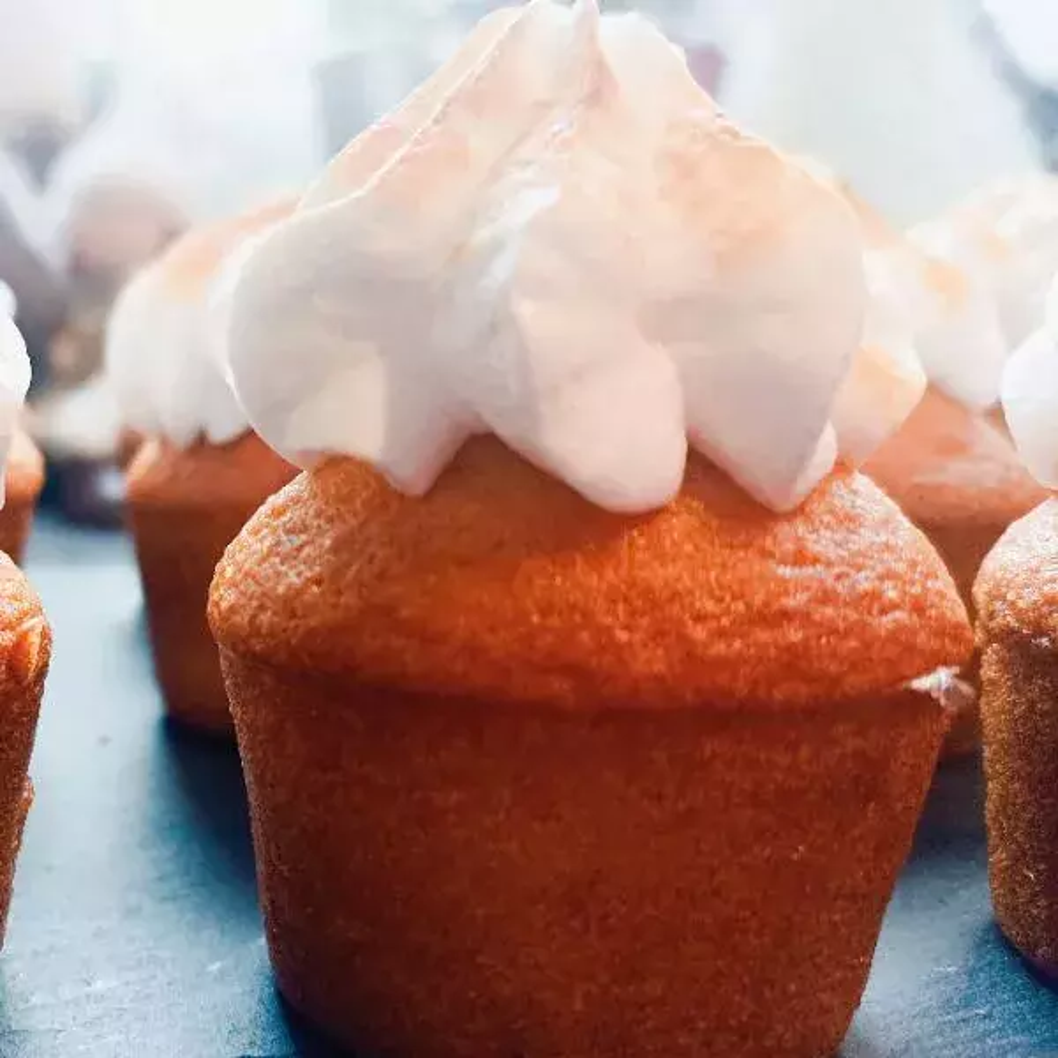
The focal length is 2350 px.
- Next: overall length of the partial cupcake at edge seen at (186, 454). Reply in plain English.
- The physical length of the partial cupcake at edge seen at (186, 454) comes to roughly 7.7 centimeters.
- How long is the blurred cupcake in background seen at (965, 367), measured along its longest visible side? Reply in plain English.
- The longest visible dimension of the blurred cupcake in background seen at (965, 367) is 9.0 centimeters.
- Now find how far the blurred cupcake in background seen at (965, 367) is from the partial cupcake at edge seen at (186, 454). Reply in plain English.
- distance from the partial cupcake at edge seen at (186, 454) to the blurred cupcake in background seen at (965, 367) is roughly 12.6 centimeters
